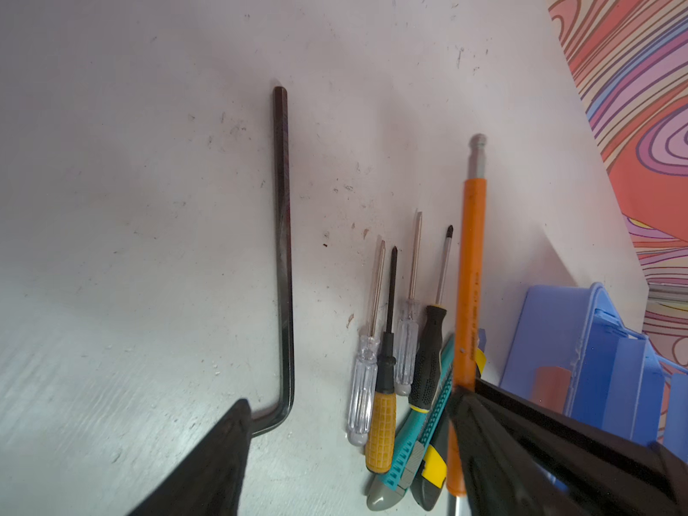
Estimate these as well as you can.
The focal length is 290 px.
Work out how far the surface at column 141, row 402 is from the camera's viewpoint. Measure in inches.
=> approximately 6.1 inches
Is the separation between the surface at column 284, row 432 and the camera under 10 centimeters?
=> no
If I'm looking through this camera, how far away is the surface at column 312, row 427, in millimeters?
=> approximately 208 millimeters
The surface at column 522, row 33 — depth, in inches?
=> approximately 13.5 inches
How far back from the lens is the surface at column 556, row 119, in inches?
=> approximately 15.6 inches
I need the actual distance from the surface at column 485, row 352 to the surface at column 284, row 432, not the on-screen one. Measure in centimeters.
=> approximately 23.5 centimeters
